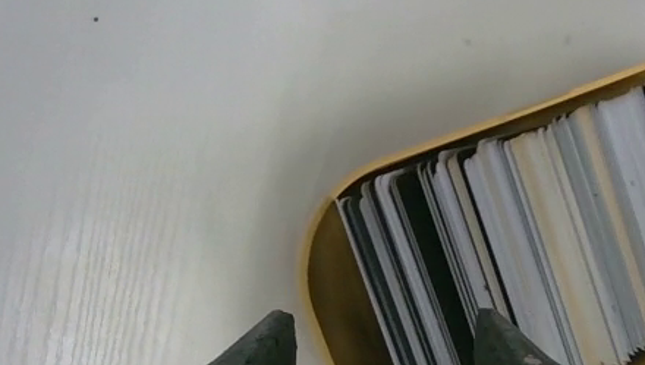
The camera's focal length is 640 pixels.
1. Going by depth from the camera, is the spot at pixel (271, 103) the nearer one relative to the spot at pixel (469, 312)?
nope
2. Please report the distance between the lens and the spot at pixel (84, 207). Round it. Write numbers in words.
twenty-two centimetres
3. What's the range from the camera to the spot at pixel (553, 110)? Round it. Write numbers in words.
twenty-two centimetres
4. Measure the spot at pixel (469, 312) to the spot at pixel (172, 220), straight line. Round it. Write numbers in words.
eleven centimetres
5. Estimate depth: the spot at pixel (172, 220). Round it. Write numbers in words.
twenty-three centimetres
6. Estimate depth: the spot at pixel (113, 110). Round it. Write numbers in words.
twenty-three centimetres
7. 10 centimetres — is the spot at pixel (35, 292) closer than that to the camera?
nope
